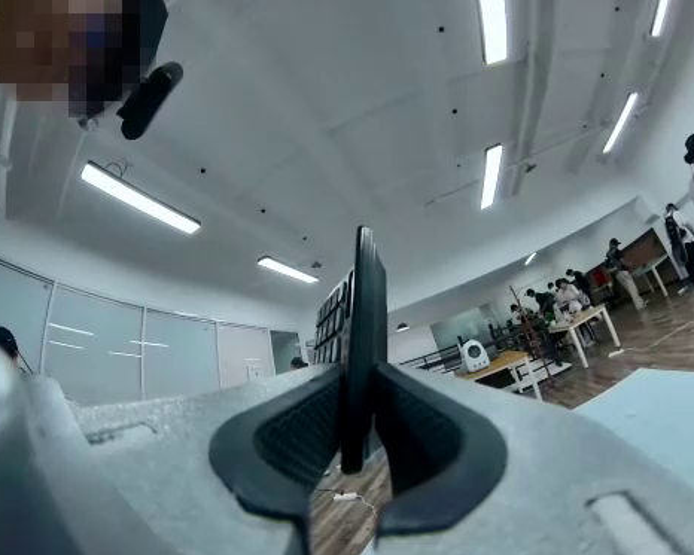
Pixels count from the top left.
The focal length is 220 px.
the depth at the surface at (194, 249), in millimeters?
It's about 3034 millimeters away.
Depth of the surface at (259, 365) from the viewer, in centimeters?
Looks like 337.6 centimeters.
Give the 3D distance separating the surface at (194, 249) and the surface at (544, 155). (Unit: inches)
approx 231.5 inches
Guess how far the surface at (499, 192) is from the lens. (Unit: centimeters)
About 344.5 centimeters from the camera.
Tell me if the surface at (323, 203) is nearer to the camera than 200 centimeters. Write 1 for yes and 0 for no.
0
